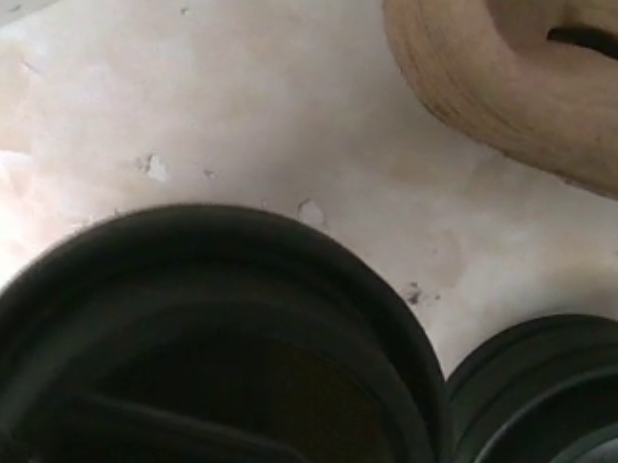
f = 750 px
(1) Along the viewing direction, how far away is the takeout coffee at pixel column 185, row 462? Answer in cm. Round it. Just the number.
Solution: 11
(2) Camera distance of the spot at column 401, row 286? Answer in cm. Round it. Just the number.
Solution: 23
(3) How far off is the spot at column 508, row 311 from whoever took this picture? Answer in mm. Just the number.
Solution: 237
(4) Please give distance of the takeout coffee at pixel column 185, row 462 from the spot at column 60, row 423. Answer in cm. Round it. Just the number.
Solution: 2
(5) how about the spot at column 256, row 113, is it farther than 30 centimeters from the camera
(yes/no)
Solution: no
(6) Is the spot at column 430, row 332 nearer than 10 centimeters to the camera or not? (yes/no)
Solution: no
